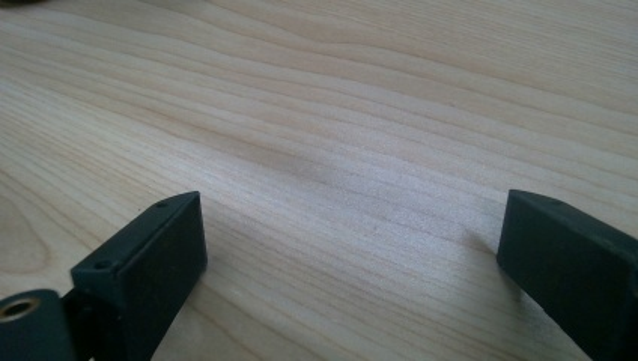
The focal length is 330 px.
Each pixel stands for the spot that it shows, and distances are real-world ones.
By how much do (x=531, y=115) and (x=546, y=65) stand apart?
30 millimetres

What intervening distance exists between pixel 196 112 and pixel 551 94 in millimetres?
139

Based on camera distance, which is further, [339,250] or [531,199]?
[339,250]

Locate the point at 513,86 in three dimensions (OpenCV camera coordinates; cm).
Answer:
(7.8, -3.8, 13.0)

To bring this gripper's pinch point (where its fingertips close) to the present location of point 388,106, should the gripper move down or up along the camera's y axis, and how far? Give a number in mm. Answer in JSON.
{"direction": "up", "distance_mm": 35}

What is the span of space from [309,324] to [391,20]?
0.437ft

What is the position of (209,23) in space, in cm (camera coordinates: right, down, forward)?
(-5.0, -7.3, 15.1)

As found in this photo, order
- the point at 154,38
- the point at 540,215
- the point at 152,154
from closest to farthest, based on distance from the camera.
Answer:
the point at 540,215 < the point at 152,154 < the point at 154,38

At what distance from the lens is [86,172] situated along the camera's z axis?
0.11 metres

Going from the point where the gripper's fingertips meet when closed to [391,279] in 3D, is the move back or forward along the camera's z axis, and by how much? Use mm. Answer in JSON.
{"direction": "back", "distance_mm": 17}

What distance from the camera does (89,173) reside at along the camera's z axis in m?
0.11

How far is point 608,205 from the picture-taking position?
0.10 m

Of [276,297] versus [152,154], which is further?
[152,154]

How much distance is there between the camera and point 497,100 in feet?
0.41

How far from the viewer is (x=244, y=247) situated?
0.330 feet

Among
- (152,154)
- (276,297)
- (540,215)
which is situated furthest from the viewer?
(152,154)

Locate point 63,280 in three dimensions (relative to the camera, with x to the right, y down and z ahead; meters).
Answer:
(-0.075, 0.030, 0.096)

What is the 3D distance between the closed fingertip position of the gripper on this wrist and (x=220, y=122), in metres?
0.06

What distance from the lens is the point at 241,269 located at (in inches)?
3.83

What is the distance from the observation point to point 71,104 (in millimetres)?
128

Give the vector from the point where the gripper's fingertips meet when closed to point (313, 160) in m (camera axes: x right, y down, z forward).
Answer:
(-0.010, -0.014, 0.003)

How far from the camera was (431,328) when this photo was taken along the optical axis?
8.9cm

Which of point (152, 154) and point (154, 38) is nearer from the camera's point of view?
point (152, 154)

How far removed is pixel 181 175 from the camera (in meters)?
0.11

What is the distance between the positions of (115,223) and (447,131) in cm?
11.8

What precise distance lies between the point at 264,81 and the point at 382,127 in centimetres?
5.2

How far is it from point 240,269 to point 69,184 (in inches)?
2.70
